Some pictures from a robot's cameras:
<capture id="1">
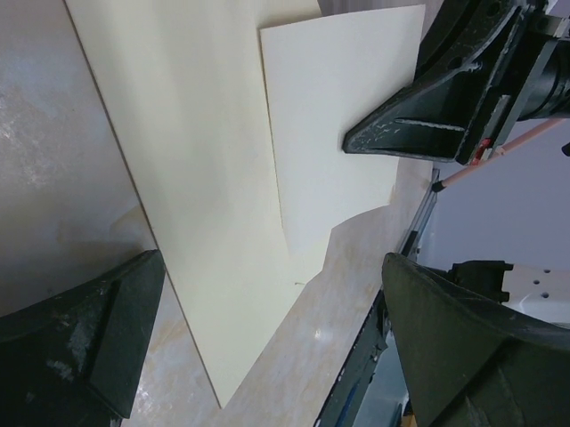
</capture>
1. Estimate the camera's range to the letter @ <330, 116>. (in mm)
Roughly 235 mm.
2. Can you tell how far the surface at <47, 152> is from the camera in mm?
It's roughly 108 mm from the lens.
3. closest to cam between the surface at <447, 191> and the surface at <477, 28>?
The surface at <477, 28>, by the look of it.
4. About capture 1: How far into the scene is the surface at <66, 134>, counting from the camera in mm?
Around 112 mm.
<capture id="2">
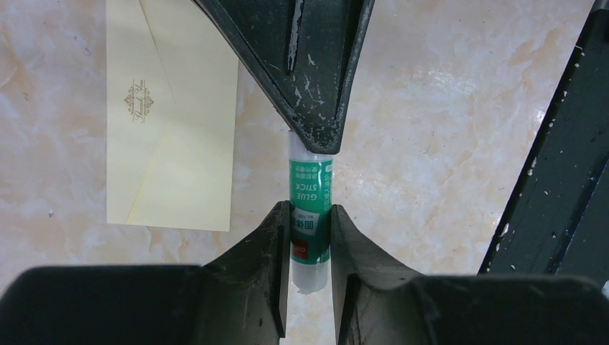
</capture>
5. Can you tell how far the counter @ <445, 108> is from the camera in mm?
That's 276 mm.
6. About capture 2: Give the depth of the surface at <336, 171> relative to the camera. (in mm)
Roughly 281 mm from the viewpoint.
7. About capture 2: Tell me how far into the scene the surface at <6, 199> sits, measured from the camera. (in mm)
It's roughly 274 mm from the lens.
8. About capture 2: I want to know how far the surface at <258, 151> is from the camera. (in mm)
Estimated at 276 mm.
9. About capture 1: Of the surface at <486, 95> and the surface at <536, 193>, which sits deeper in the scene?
The surface at <536, 193>, I'd say.
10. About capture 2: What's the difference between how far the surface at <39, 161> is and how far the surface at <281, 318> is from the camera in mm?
By about 157 mm.
